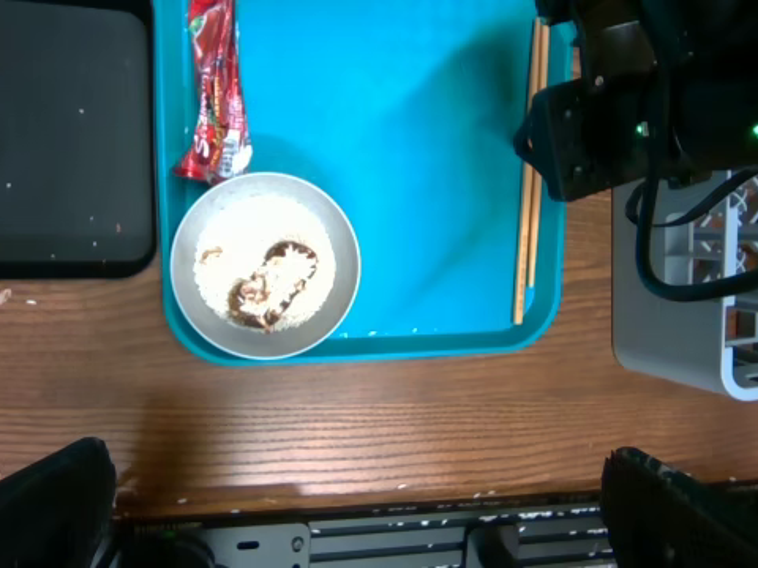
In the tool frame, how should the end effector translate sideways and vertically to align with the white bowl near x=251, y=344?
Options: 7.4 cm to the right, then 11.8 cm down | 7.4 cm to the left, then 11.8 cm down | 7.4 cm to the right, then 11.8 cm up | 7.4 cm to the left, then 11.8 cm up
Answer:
7.4 cm to the left, then 11.8 cm down
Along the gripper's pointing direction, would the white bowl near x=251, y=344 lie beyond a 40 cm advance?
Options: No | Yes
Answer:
No
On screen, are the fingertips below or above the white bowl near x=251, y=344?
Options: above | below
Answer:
below
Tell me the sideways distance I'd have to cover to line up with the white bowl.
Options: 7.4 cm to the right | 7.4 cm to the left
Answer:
7.4 cm to the left
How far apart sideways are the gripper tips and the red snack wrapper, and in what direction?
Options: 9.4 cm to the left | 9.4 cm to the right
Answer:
9.4 cm to the left
